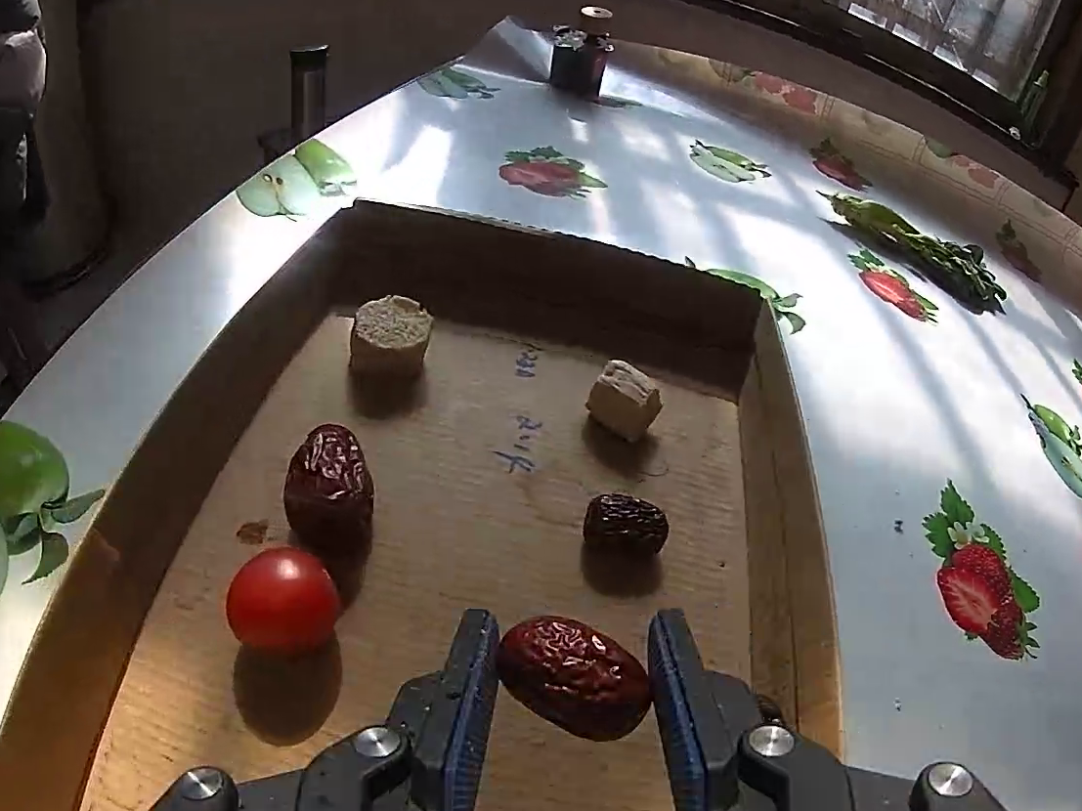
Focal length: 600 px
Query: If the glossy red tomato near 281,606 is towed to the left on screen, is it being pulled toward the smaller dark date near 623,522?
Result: no
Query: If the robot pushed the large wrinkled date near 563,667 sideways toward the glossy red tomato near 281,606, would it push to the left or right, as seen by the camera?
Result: left
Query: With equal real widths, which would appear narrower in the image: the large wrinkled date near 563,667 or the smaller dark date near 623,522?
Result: the smaller dark date
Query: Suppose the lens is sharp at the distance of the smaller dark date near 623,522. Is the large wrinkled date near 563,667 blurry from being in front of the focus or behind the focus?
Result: in front of the focus
